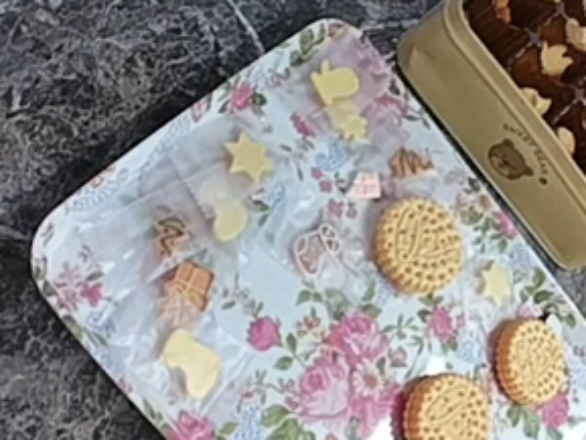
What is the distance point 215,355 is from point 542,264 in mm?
199

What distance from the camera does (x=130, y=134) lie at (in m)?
0.299

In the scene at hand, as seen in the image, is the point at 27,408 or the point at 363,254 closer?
the point at 27,408

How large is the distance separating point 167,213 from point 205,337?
54 mm

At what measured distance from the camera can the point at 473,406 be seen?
327mm

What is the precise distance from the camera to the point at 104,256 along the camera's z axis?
10.79 inches

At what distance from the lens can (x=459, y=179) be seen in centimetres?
37.2

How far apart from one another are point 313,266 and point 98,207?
0.334ft

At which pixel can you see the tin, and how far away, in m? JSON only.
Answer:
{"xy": [493, 106], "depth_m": 0.361}

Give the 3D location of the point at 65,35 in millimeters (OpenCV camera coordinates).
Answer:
(-104, -80, 296)

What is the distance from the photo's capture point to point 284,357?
0.300 meters

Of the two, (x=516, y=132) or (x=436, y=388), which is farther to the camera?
(x=516, y=132)

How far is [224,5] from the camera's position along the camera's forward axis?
1.120 feet

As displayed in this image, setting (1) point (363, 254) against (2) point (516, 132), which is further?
(2) point (516, 132)

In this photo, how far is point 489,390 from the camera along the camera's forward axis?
0.349m

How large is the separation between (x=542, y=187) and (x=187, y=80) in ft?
0.666

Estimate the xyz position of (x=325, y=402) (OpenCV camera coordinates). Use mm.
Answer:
(13, 81, 304)

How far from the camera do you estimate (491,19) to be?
377 millimetres
